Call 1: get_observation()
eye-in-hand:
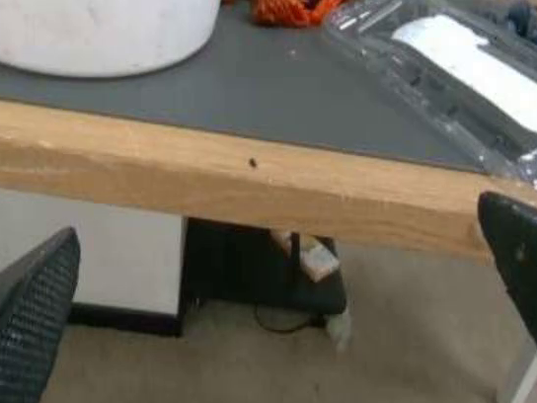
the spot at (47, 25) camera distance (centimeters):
25
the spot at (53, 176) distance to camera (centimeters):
23
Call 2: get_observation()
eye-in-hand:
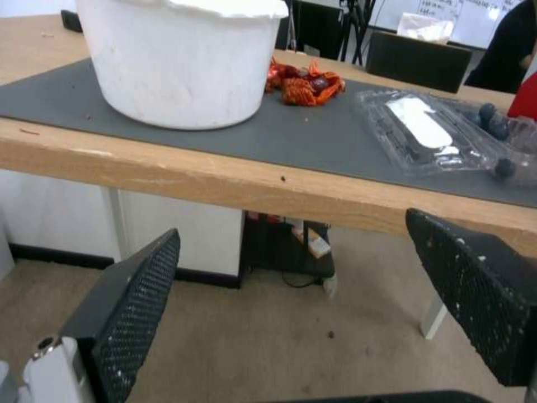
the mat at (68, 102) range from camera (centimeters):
28
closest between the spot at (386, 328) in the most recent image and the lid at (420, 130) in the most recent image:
lid at (420, 130) in the most recent image
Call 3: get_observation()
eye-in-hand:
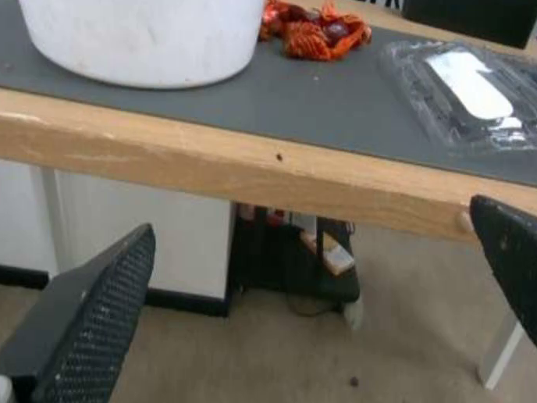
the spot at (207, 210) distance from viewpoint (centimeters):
102
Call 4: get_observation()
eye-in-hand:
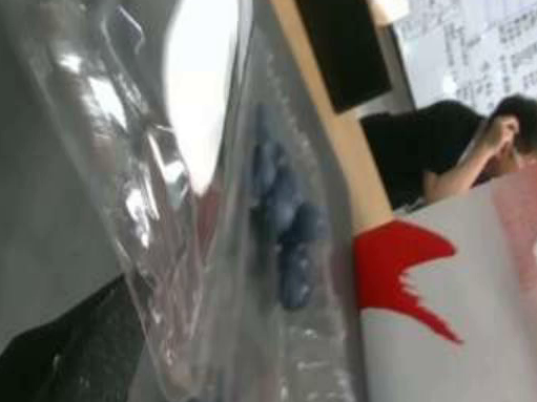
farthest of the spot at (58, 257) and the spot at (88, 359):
spot at (58, 257)
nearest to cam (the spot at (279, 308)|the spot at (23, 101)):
spot at (23, 101)
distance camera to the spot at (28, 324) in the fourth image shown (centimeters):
14
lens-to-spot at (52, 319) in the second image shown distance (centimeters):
97
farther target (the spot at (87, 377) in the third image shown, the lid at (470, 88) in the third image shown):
lid at (470, 88) in the third image shown
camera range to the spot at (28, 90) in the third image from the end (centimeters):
29
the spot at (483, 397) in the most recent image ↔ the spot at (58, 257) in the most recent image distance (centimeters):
31
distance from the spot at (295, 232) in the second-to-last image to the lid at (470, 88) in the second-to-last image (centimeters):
105
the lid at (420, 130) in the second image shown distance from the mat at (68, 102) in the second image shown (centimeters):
38
